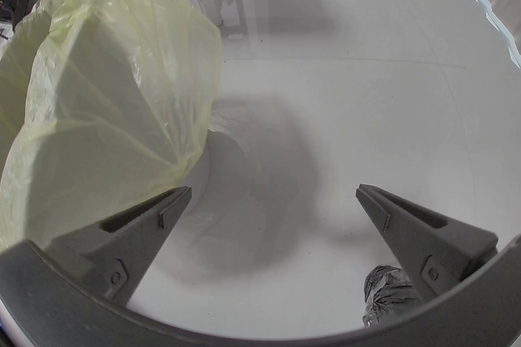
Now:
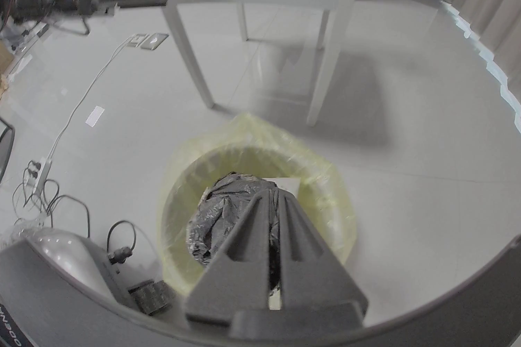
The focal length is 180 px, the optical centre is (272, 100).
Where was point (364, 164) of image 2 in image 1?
[296, 53]
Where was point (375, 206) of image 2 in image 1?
[326, 107]
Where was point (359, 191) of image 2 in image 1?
[295, 89]
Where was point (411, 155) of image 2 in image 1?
[366, 36]
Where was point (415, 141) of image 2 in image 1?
[367, 21]
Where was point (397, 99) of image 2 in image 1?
out of view
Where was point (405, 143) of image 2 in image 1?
[353, 23]
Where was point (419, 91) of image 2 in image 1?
out of view
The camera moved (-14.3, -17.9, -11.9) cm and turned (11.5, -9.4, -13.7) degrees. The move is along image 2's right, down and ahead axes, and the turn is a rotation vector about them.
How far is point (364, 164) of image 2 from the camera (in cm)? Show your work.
In image 1: (296, 53)
Lens distortion: too large to triangulate
Depth: about 44.8 cm
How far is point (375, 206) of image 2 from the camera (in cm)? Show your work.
In image 1: (326, 107)
Lens distortion: too large to triangulate
Depth: about 37.8 cm
